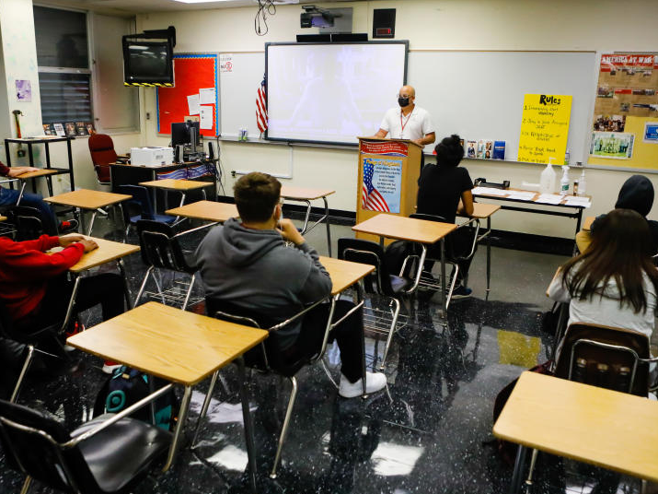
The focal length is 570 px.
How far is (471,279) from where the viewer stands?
514 cm

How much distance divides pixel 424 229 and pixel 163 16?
611 cm

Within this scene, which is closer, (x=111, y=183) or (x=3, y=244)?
(x=3, y=244)

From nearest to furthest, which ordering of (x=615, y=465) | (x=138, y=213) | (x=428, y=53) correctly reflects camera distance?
(x=615, y=465) → (x=138, y=213) → (x=428, y=53)

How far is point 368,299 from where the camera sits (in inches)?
179

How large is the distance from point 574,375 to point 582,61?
15.2 feet

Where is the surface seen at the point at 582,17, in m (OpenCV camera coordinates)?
(2.57, -2.31, 5.77)

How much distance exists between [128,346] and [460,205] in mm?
3391

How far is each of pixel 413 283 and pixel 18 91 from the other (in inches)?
227

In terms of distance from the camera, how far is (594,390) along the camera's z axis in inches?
70.3

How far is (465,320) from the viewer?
4170 millimetres

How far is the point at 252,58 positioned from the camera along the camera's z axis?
7614 mm

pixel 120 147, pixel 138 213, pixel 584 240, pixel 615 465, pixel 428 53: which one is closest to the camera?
pixel 615 465

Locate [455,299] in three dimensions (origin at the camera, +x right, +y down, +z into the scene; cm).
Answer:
(102, 43, 457)

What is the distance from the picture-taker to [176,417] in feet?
8.36

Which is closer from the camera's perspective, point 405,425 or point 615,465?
point 615,465

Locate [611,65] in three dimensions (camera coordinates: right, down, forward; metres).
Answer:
(2.83, -1.81, 5.72)

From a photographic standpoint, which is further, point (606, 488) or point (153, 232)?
point (153, 232)

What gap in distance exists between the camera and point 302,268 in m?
2.28

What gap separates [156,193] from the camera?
6.81 m

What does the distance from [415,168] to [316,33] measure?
8.66 ft

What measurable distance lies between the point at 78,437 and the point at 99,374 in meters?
1.75

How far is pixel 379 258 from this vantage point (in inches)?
133
